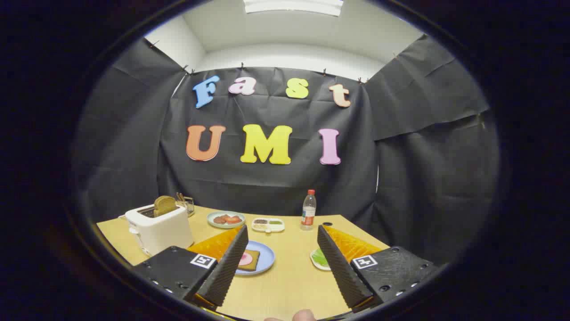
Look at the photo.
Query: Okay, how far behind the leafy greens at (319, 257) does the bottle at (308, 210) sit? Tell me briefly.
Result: Around 0.282 metres, I think.
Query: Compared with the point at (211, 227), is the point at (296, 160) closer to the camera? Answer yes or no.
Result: No.
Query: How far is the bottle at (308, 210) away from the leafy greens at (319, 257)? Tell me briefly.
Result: roughly 0.296 metres
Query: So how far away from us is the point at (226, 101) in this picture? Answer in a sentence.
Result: The point at (226, 101) sits about 1.001 metres away.
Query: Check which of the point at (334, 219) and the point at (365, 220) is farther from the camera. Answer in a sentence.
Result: The more distant is the point at (365, 220).
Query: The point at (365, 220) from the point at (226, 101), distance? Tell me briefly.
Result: 1.622 metres or so.
